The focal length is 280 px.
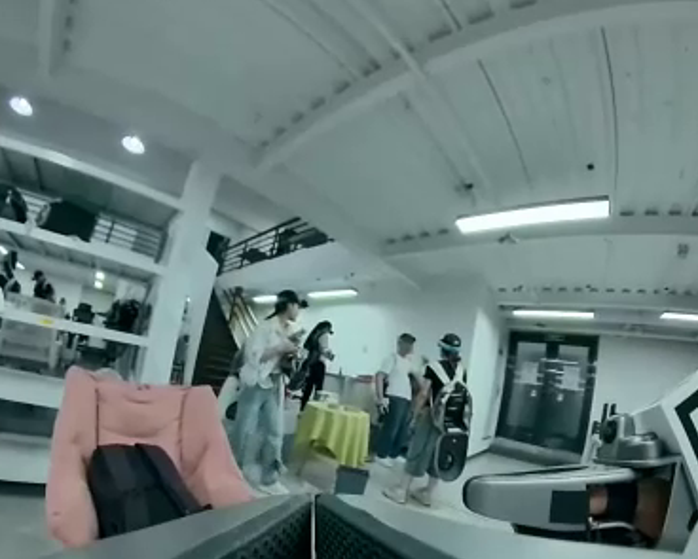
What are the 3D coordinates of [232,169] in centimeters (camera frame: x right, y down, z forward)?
(-100.8, -102.6, 246.5)

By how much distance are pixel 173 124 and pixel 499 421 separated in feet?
22.696

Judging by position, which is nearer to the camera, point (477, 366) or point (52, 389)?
point (52, 389)

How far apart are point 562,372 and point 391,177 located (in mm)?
5131

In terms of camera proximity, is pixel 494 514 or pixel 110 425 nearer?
pixel 494 514

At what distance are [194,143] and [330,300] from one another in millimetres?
3993

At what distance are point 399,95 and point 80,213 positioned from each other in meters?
2.065

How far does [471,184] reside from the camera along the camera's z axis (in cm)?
257.6

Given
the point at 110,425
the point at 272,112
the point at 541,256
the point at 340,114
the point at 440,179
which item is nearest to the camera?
the point at 110,425

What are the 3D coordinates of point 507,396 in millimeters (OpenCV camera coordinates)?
(3360, 2264, 5311)

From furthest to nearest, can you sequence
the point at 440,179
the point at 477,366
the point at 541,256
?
the point at 477,366 > the point at 541,256 > the point at 440,179

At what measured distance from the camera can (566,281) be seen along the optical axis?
373.2 centimetres

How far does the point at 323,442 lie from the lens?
210.0 cm

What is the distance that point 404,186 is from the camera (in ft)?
9.256

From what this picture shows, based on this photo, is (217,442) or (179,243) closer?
(217,442)

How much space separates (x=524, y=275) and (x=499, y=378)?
2467 millimetres

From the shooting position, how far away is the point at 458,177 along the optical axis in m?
2.527

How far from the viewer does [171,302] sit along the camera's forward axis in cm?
182.5

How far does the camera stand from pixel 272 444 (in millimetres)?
1908

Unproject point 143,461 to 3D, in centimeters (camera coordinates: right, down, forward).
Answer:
(-64.2, 54.3, 63.0)

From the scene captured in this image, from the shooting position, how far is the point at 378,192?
9.852 ft

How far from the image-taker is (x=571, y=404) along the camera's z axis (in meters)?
4.557

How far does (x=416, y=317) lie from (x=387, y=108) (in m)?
3.261
